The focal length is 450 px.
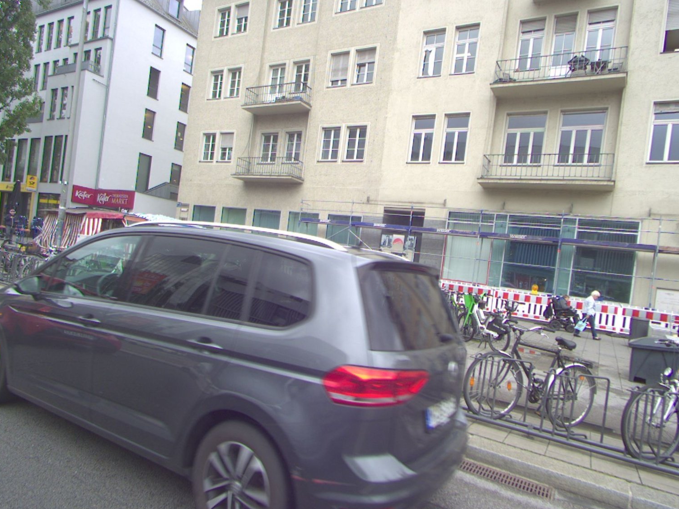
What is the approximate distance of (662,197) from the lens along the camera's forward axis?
640 inches

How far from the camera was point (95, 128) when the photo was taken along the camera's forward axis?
34191 millimetres

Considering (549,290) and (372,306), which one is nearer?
(372,306)

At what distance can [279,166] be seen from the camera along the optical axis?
2604 cm

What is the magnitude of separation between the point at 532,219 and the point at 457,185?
3.60m

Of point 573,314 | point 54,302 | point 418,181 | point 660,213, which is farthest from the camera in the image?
point 418,181

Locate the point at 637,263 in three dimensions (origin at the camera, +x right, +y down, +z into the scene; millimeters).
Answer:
(11002, 303, 16348)

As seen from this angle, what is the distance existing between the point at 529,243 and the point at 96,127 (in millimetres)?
31878

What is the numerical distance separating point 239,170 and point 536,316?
18.6 meters

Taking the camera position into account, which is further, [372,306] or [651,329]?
[651,329]

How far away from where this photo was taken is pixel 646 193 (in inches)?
650

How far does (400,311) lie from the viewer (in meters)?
2.11

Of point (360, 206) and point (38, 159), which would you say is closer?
point (360, 206)

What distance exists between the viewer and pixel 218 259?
16.3 metres

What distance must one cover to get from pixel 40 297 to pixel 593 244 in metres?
17.1

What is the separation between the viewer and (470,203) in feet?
65.1

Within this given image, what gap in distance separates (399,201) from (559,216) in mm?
7066

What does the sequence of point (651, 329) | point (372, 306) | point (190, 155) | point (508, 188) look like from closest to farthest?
point (372, 306), point (651, 329), point (508, 188), point (190, 155)

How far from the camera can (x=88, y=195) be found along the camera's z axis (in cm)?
3390

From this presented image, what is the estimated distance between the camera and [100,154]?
34503 millimetres

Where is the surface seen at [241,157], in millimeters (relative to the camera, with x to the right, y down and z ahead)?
(-5967, -5659, 27234)

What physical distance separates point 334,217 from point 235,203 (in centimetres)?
695

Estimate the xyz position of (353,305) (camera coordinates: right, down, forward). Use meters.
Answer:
(0.07, 0.23, 2.13)
